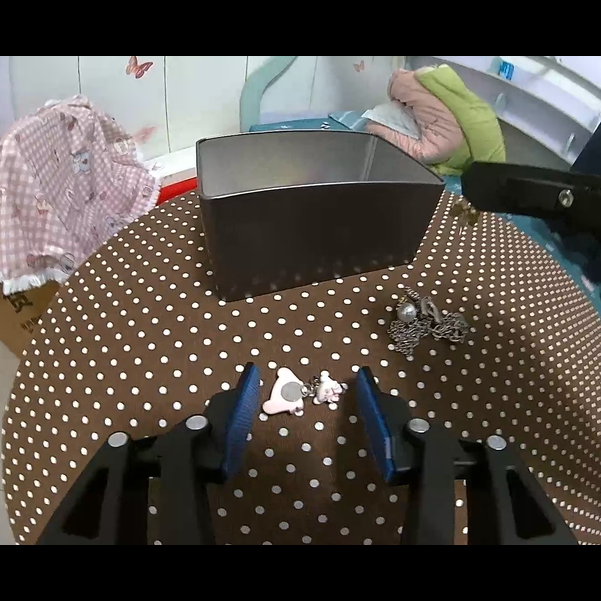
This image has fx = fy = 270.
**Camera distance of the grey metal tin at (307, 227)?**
The camera is 0.134 m from the grey metal tin at (307, 227).

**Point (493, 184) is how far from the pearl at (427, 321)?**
Roughly 0.098 m in a straight line.

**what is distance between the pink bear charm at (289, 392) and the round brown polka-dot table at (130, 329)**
Somewhere around 0.100 m.

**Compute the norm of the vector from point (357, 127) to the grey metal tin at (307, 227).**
About 1.504 m, straight-line.

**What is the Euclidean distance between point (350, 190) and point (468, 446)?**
About 0.118 m apart.

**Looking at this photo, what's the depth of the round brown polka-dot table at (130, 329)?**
Depth: 0.138 m.

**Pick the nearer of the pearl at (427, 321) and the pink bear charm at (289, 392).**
That would be the pink bear charm.

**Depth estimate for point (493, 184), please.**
Maybe 0.071 m.

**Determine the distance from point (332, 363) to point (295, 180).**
About 0.151 m, straight-line.

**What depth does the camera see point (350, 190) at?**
Its depth is about 0.123 m.

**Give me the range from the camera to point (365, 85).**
Around 1.302 m.

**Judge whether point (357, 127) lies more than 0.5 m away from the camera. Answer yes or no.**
Yes.

